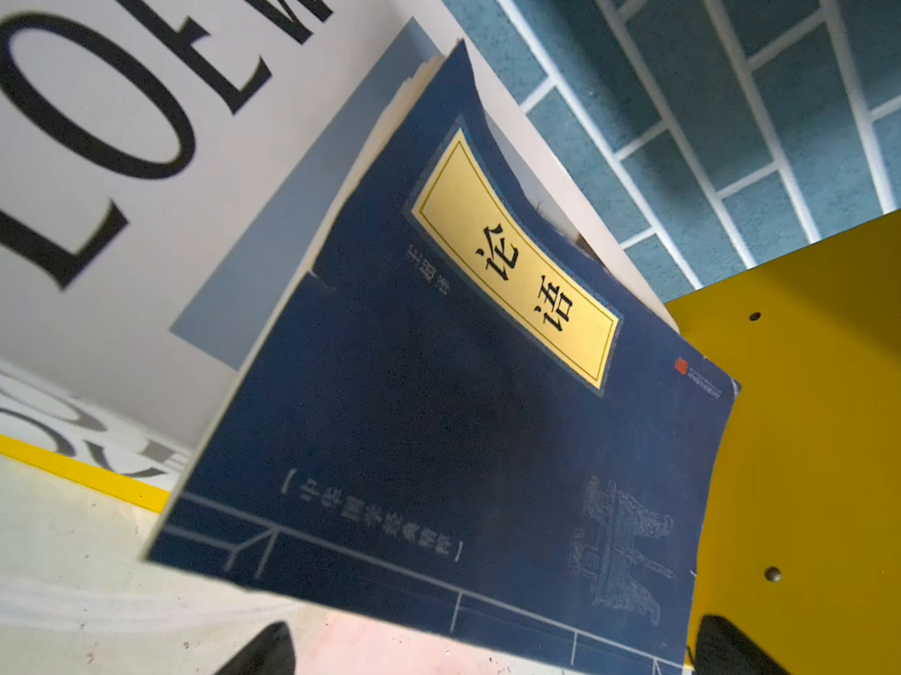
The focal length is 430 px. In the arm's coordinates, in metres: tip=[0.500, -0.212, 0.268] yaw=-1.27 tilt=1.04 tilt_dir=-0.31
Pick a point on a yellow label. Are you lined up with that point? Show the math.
Yellow label: pixel (521, 268)
Going straight down, the gripper lands at: (428, 626)
Error right in the image ≈ 0.024 m
Error up in the image ≈ 0.102 m
Image right, in the arm's axes = (cos(yaw), sin(yaw)) = (cos(-1.27), sin(-1.27)) = (0.296, -0.955)
Image up, in the arm's axes = (-sin(yaw), cos(yaw)) = (0.955, 0.296)
Move = error right * image right + error up * image up = 0.024 * (0.296, -0.955) + 0.102 * (0.955, 0.296) = (0.105, 0.007) m
Target = tip + move = (0.500, -0.212) + (0.105, 0.007) = (0.605, -0.205) m
Length of the move = sqrt(0.105^2 + 0.007^2) = 0.105 m
Lined up (within 0.02 m)? 0.105 >= 0.02, so no
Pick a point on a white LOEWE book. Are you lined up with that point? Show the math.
White LOEWE book: pixel (62, 137)
Going straight down, the gripper lands at: (428, 626)
Error right in the image ≈ -0.087 m
Error up in the image ≈ 0.089 m
Image right, in the arm's axes = (cos(yaw), sin(yaw)) = (cos(-1.27), sin(-1.27)) = (0.296, -0.955)
Image up, in the arm's axes = (-sin(yaw), cos(yaw)) = (0.955, 0.296)
Move = error right * image right + error up * image up = -0.087 * (0.296, -0.955) + 0.089 * (0.955, 0.296) = (0.059, 0.109) m
Target = tip + move = (0.500, -0.212) + (0.059, 0.109) = (0.559, -0.103) m
Length of the move = sqrt(0.059^2 + 0.109^2) = 0.124 m
Lined up (within 0.02 m)? 0.124 >= 0.02, so no
